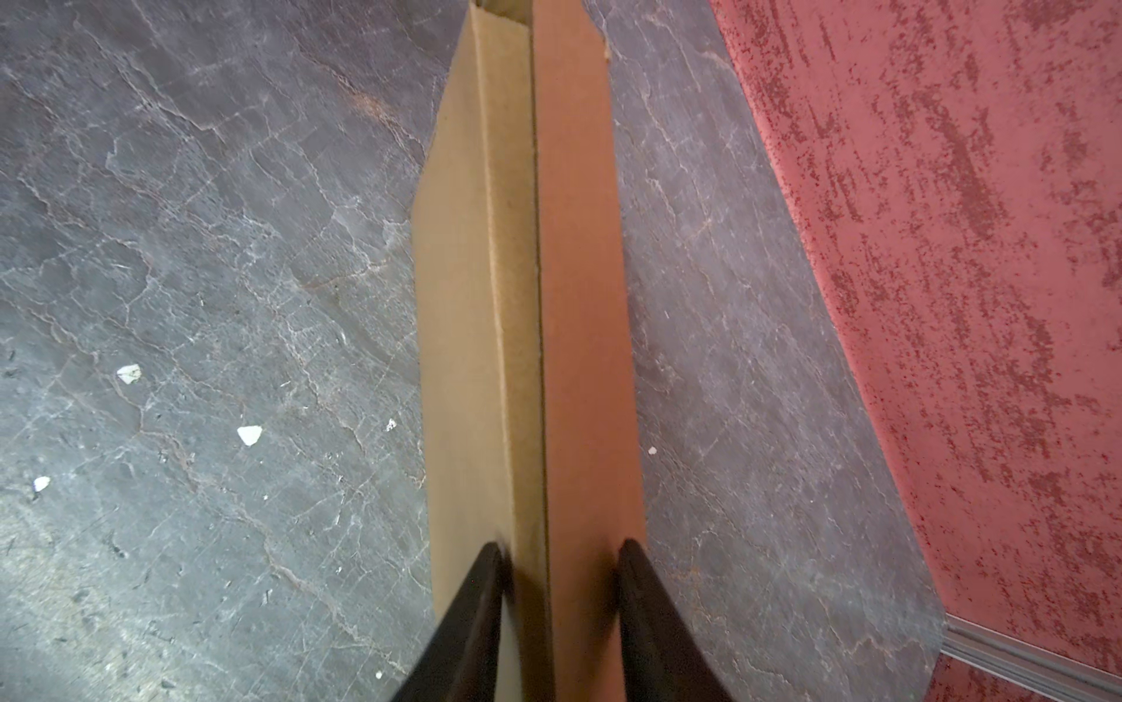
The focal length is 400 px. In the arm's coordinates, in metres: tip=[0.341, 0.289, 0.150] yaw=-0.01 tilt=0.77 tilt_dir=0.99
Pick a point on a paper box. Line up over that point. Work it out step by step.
Paper box: pixel (527, 274)
Going straight down, the gripper lands at: (549, 566)
Gap right in the picture ~ -0.011 m
Gap up in the picture ~ 0.064 m
Picture right, in the arm's axes = (cos(yaw), sin(yaw)) = (cos(-0.01), sin(-0.01)) = (1.000, -0.010)
Picture up, in the arm's axes = (-sin(yaw), cos(yaw)) = (0.010, 1.000)
Move = gap right * picture right + gap up * picture up = -0.011 * (1.000, -0.010) + 0.064 * (0.010, 1.000) = (-0.010, 0.064) m
Target = tip + move = (0.341, 0.289) + (-0.010, 0.064) = (0.331, 0.353) m
Distance to move = sqrt((-0.010)**2 + 0.064**2) = 0.065 m
Lined up already (within 0.02 m)? 0.065 >= 0.02, so no
